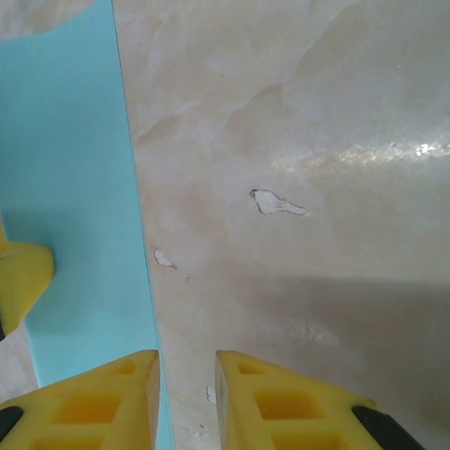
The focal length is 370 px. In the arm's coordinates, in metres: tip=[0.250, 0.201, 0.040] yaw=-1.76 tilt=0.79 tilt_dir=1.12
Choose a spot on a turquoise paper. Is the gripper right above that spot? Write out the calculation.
Turquoise paper: at (49, 96)
Where the gripper would land: (257, 323)
Gap right in the image ≈ -0.113 m
Gap up in the image ≈ 0.073 m
Image right, in the arm's axes = (cos(yaw), sin(yaw)) = (cos(-1.76), sin(-1.76)) = (-0.188, -0.982)
Image up, in the arm's axes = (-sin(yaw), cos(yaw)) = (0.982, -0.188)
Move = gap right × image right + gap up × image up = -0.113 × (-0.188, -0.982) + 0.073 × (0.982, -0.188) = (0.093, 0.097) m
Target = tip + move = (0.250, 0.201) + (0.093, 0.097) = (0.343, 0.298) m
Distance to move = √(0.093² + 0.097²) = 0.134 m
Lined up (within 0.02 m)? 0.134 ≥ 0.02, so no
